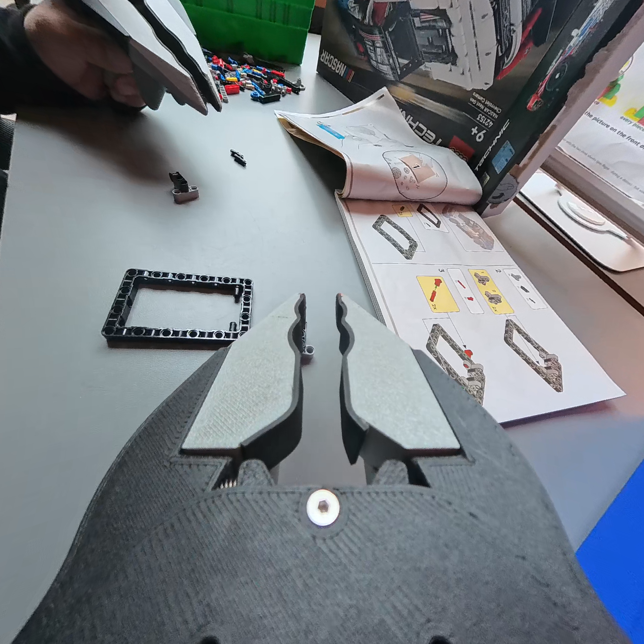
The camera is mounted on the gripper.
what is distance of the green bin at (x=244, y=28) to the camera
45.4 centimetres

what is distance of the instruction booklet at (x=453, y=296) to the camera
25.8 centimetres

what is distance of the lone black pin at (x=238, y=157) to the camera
30.5 centimetres

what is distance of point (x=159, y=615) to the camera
3.8 centimetres

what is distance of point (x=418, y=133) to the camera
41.0 centimetres

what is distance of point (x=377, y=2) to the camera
39.1 centimetres

